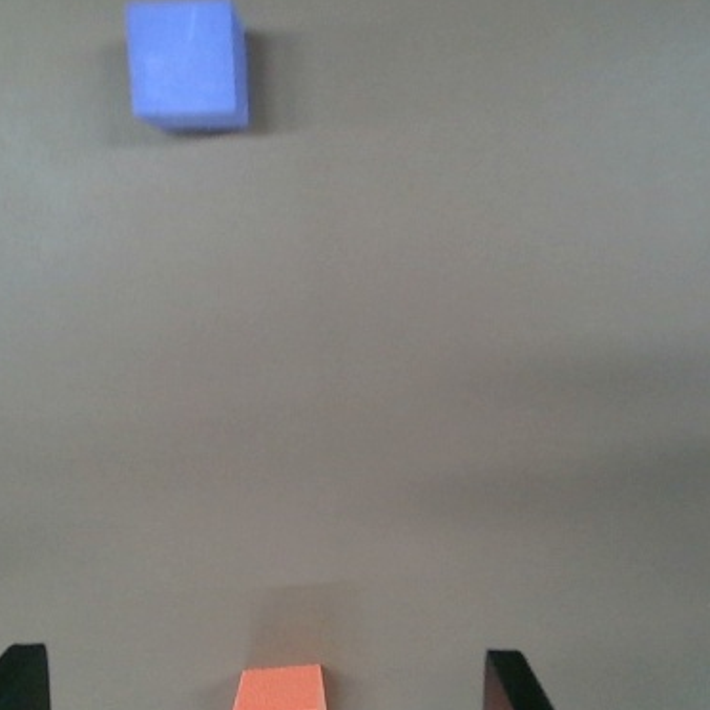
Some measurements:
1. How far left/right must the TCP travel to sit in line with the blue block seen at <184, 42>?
Left by 6.3 cm.
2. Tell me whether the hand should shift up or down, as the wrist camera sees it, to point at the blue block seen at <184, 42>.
Up.
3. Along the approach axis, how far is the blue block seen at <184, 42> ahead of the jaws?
Approximately 27.2 cm.
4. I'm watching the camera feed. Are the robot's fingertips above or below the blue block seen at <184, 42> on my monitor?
Below.
